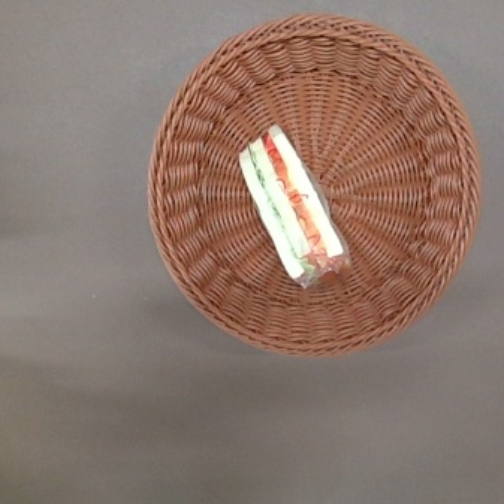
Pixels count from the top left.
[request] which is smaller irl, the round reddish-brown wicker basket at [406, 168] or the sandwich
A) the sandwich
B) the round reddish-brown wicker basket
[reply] A
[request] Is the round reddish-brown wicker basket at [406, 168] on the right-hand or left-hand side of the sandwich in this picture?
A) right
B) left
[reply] A
